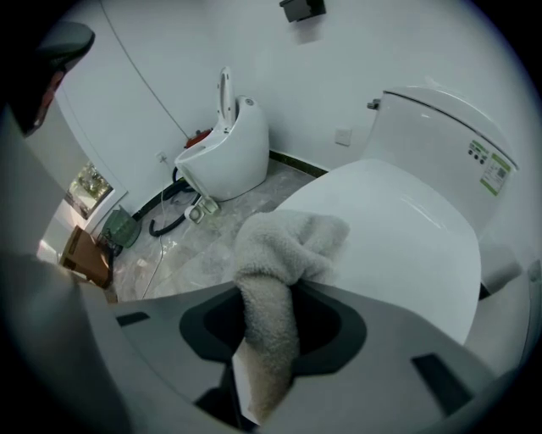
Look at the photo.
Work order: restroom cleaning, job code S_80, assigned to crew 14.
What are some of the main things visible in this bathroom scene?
Toilet, cloth, gripper, white urinal-like fixture, hose, bin
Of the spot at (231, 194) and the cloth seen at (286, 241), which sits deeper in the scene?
the spot at (231, 194)
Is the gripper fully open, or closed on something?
Closed on something
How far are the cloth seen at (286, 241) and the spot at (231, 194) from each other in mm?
891 mm
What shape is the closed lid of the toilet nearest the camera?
It is a broad, rounded oval shape.
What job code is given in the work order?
The job code is S_80.
